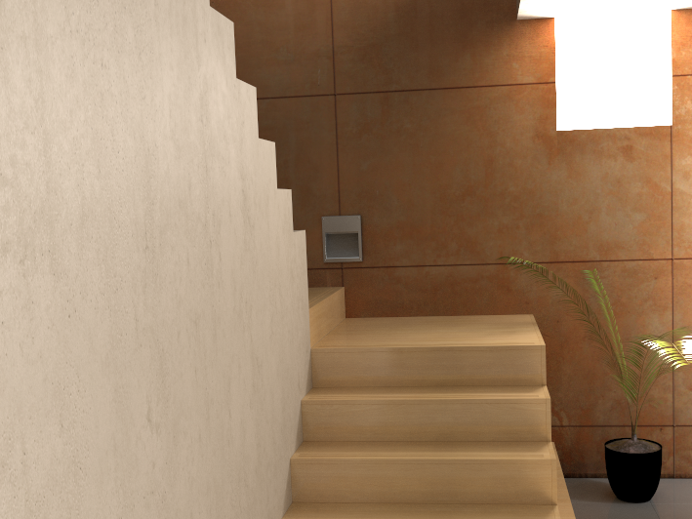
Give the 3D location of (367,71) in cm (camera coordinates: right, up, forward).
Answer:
(12, 104, 480)

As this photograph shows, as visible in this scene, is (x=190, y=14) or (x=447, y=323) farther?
(x=447, y=323)

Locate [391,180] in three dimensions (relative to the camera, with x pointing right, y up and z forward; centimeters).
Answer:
(26, 44, 483)

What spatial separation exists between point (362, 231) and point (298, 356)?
53.5 inches

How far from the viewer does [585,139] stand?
15.2 feet

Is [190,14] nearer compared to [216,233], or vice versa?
[190,14]

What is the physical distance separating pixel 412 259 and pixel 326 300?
0.70m

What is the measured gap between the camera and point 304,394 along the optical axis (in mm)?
3768

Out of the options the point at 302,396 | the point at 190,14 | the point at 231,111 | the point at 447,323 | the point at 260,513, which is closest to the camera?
the point at 190,14

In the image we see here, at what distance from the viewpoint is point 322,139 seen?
4870mm

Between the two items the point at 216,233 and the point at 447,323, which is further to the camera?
the point at 447,323

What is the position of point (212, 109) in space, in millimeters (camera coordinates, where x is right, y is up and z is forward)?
(-400, 449, 2616)

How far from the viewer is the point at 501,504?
3.34m

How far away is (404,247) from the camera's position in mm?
4840

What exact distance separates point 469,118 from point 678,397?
6.24 feet

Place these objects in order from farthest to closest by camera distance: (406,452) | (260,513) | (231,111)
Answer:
(406,452) → (260,513) → (231,111)

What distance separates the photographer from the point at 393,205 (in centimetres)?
484

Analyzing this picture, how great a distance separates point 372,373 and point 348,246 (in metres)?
1.17

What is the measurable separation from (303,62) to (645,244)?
2127 millimetres

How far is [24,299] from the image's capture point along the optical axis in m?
1.53

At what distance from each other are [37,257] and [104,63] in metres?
0.52

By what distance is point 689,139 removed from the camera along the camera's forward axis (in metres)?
4.56

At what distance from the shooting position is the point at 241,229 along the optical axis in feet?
9.47
